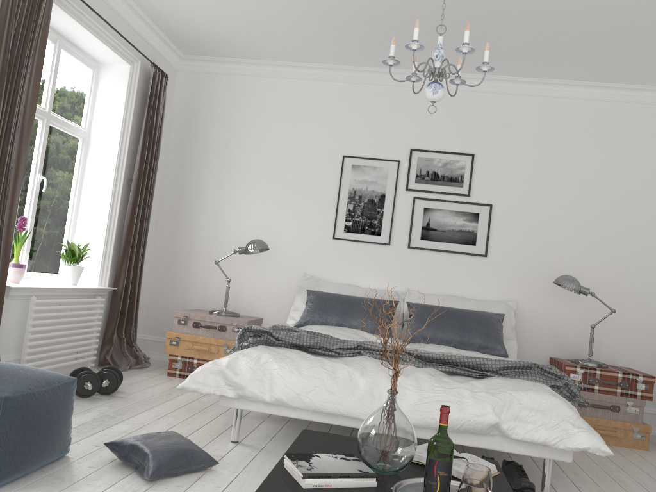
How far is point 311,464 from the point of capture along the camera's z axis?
6.12ft

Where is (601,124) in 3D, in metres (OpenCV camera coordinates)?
(2.48, -1.10, 5.15)

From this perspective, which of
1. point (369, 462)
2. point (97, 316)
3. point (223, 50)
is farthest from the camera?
point (223, 50)

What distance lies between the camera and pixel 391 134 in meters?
5.41

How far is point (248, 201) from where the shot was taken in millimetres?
5558

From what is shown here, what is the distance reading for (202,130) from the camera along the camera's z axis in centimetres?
568

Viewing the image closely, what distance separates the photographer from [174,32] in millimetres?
5166

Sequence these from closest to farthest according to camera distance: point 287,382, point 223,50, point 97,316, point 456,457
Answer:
point 456,457, point 287,382, point 97,316, point 223,50

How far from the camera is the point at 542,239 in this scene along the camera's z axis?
5138 mm

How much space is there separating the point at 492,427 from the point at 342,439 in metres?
0.92

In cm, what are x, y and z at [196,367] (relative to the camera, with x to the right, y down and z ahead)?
(-111, 102, 477)

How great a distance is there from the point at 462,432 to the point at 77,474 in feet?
5.94

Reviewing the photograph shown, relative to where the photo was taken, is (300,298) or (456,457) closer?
(456,457)

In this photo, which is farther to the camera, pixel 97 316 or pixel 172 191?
pixel 172 191

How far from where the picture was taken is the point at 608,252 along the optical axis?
505cm

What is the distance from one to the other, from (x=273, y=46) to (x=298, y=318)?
248cm

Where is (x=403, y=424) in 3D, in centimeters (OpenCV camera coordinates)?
(26, 62, 196)

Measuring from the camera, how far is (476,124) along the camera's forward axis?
5.31 meters

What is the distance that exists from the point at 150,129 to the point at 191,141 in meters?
0.61

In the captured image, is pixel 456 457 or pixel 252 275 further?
pixel 252 275

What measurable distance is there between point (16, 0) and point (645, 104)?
5.01 m

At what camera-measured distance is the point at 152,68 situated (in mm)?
5094

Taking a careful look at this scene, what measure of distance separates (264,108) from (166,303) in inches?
85.0
